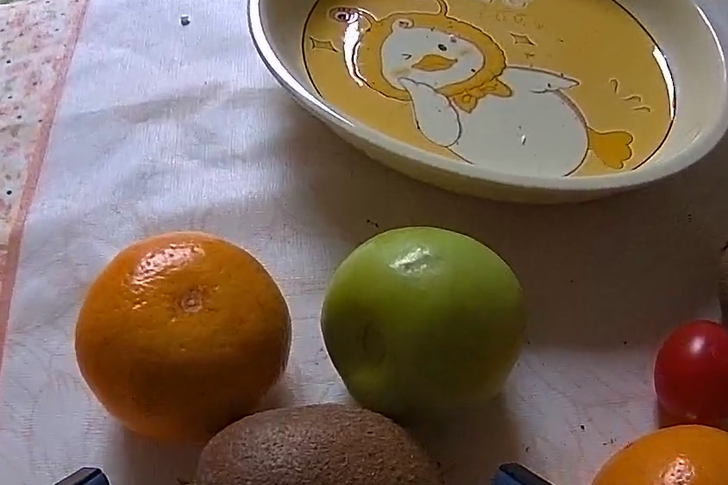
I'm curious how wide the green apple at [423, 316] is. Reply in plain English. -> 0.054 m
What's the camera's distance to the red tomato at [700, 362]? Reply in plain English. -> The camera is 0.164 m from the red tomato at [700, 362].
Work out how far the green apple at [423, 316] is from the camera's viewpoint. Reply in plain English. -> It's about 0.154 m away.
